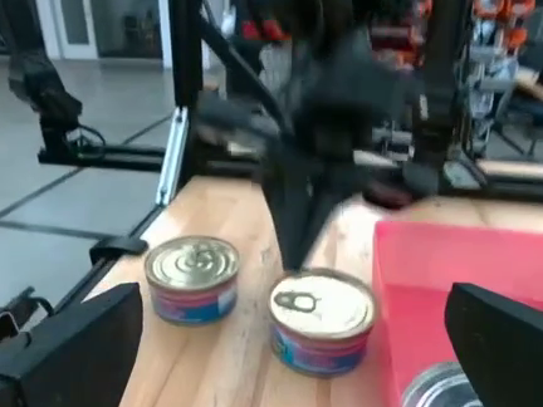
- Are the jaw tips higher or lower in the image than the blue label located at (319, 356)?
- higher
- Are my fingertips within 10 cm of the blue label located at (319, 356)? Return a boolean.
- false
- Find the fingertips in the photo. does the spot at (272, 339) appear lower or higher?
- lower
